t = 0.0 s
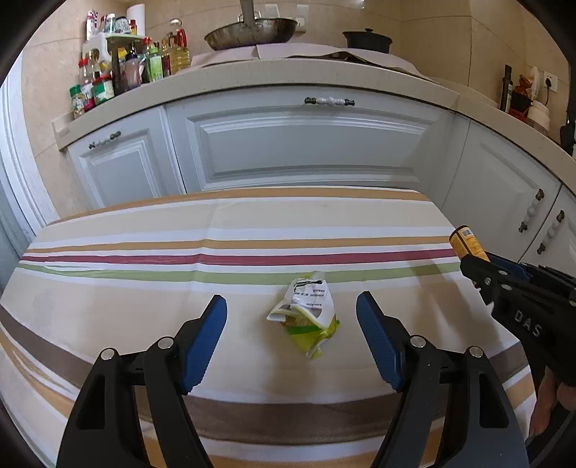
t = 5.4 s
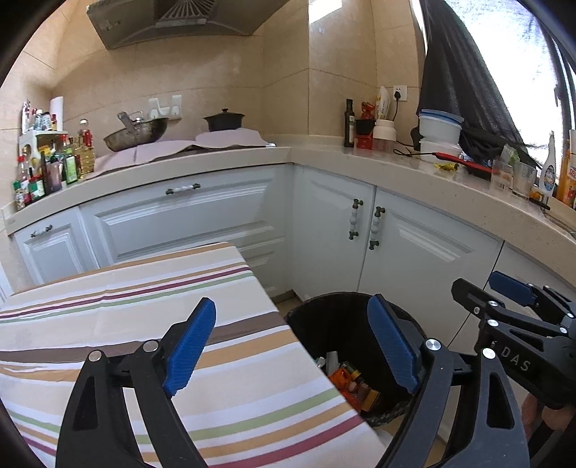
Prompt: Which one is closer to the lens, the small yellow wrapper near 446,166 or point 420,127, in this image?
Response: the small yellow wrapper near 446,166

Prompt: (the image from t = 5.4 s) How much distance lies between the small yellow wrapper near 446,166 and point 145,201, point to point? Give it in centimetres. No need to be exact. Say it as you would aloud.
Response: ninety-four centimetres

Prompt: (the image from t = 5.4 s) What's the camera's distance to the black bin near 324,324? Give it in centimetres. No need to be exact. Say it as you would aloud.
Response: forty-five centimetres

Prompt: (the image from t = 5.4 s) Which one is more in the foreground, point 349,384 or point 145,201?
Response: point 349,384

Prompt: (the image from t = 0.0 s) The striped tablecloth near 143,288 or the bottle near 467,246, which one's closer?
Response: the bottle

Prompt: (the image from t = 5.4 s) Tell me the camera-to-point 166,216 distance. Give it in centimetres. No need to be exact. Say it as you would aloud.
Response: sixty-seven centimetres

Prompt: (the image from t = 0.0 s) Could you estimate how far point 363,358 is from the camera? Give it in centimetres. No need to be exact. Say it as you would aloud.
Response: thirteen centimetres

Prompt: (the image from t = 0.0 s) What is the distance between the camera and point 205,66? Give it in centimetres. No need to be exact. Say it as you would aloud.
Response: thirty-eight centimetres

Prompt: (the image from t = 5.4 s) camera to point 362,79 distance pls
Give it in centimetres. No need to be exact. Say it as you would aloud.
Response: eighty-seven centimetres

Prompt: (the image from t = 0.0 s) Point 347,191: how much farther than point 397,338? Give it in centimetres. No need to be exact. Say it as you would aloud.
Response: twenty centimetres

